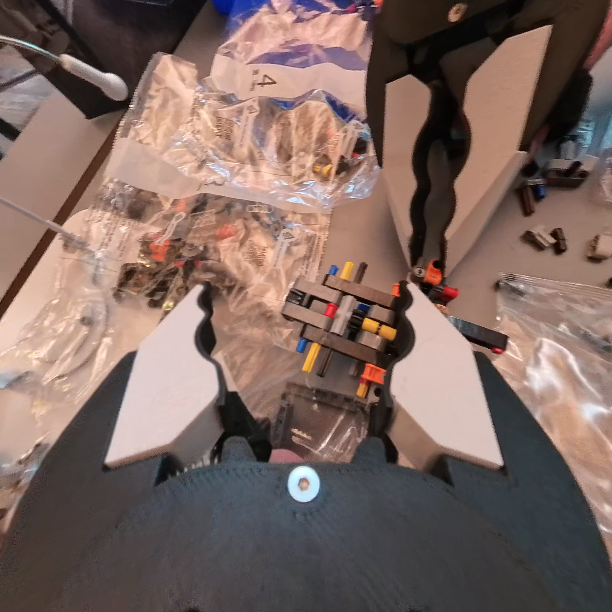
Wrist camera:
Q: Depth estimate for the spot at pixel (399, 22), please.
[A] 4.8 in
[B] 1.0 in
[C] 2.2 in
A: [A]
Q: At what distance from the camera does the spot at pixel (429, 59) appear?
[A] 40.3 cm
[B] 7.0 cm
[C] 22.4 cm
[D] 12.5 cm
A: [D]
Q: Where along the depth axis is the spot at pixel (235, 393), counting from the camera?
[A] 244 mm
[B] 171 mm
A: [B]
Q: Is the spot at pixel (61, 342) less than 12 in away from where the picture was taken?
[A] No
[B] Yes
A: [B]
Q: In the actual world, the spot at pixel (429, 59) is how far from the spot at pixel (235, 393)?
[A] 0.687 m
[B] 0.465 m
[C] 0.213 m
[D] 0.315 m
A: [C]
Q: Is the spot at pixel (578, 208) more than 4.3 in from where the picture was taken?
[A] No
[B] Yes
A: [B]
